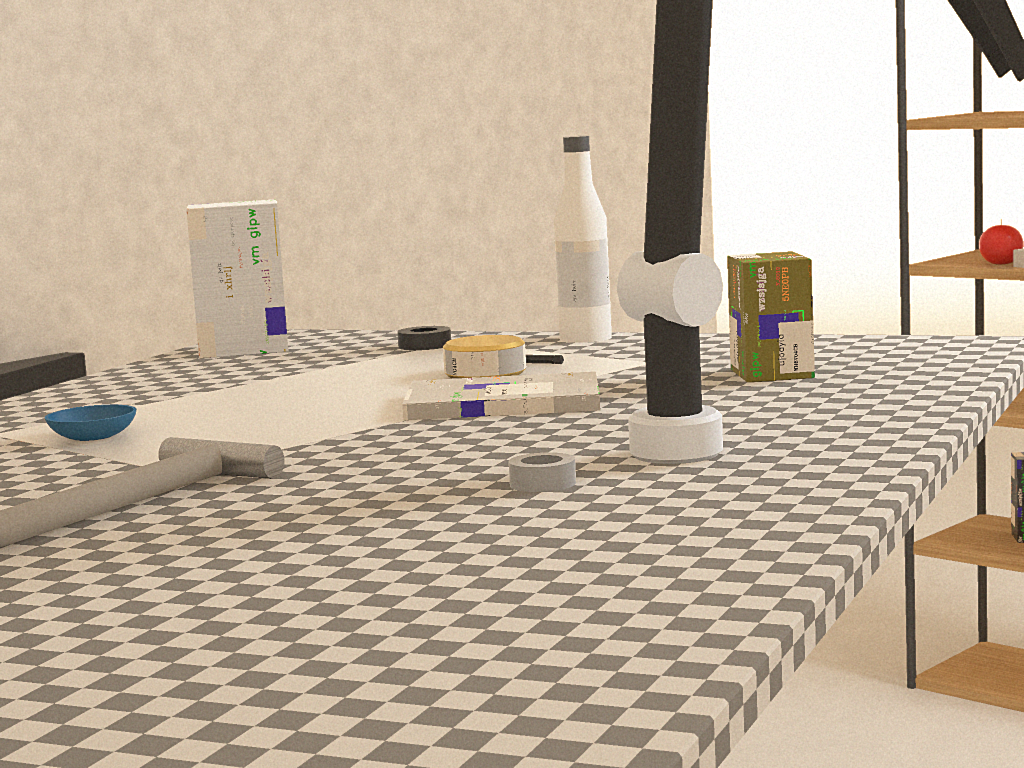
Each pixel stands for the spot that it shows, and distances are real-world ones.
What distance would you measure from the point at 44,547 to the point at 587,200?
0.932 metres

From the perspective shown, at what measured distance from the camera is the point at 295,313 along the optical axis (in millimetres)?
5635

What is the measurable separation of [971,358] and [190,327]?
12.488 feet

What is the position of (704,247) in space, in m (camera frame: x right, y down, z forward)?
(0.754, -0.535, 7.101)

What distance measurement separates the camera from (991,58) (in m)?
1.710

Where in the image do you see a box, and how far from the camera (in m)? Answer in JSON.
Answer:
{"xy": [237, 278], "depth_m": 2.087}

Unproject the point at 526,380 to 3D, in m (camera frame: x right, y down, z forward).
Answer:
(0.014, -0.003, 1.741)

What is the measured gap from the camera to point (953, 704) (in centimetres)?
310.5

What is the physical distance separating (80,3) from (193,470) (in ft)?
12.647

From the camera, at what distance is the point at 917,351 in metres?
1.876

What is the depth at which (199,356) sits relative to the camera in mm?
2095

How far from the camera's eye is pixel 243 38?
212.80 inches

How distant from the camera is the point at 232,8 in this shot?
5367 mm

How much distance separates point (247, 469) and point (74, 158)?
377.8 cm

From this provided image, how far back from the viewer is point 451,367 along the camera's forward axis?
1856 mm

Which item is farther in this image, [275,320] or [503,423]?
[275,320]

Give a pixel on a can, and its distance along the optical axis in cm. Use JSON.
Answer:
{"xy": [484, 356], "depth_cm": 183.6}

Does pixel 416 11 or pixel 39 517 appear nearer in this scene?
pixel 39 517

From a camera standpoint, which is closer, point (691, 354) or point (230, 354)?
point (691, 354)
